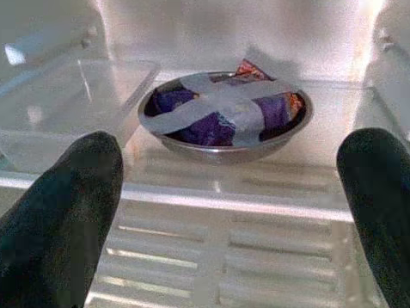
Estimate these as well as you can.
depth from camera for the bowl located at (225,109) ~295 mm
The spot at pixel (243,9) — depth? ~384 mm
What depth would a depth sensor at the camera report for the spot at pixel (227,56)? ~418 mm
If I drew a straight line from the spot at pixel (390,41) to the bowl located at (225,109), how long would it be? ~192 mm
